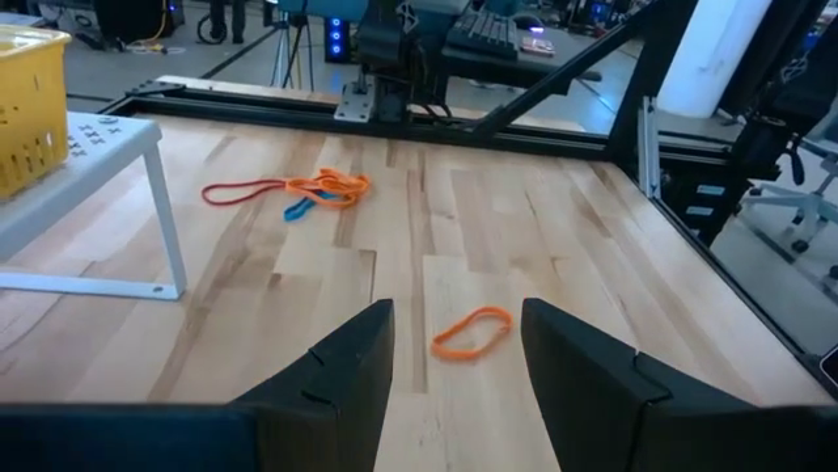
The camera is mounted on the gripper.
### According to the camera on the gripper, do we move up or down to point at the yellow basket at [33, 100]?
up

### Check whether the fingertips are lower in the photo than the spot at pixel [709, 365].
no

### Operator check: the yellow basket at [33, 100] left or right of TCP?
left

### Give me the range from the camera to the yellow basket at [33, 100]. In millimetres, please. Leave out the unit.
178

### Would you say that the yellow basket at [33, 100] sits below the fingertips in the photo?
no

